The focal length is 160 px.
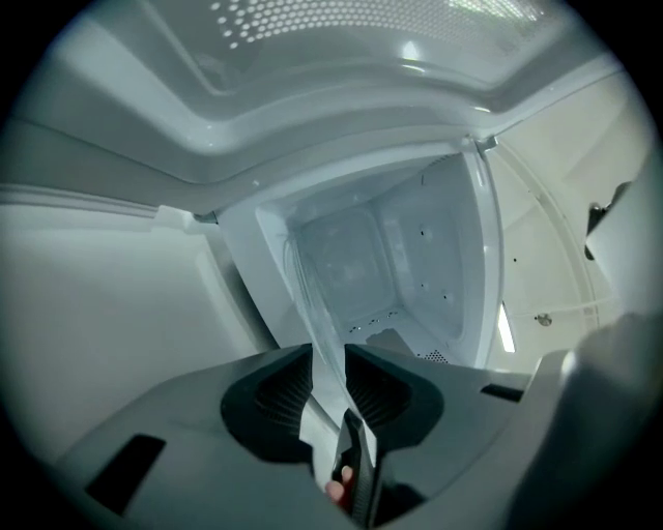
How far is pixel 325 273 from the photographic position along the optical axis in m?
0.36

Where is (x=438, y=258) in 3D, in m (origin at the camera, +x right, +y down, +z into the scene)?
(0.150, -0.011, 0.198)

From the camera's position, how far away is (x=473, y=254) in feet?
0.40

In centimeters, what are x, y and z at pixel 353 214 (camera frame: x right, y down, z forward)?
(4.6, -11.3, 33.6)

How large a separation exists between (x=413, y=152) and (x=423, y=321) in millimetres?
304

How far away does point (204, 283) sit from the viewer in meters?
0.09

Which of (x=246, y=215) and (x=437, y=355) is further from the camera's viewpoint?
(x=437, y=355)

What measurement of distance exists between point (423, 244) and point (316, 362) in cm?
22.7

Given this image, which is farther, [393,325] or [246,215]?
[393,325]

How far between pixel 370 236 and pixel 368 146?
0.28 m

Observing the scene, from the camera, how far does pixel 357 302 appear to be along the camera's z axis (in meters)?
0.38

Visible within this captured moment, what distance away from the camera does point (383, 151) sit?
3.24 inches

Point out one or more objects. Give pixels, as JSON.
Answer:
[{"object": "plate", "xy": [311, 311]}]

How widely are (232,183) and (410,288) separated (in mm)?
365

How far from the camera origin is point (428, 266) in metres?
0.24

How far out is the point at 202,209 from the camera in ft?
0.22

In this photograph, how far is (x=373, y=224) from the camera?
34.3 centimetres

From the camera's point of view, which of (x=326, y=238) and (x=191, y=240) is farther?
(x=326, y=238)
